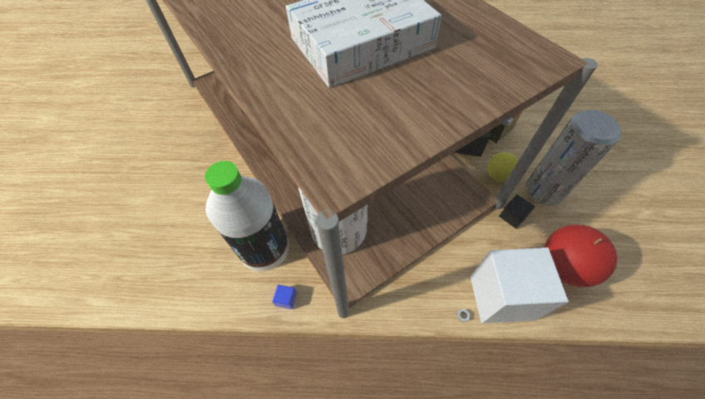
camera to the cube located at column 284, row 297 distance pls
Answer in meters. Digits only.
0.40
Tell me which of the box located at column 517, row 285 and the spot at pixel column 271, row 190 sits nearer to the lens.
box located at column 517, row 285
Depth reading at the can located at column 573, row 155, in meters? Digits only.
0.40
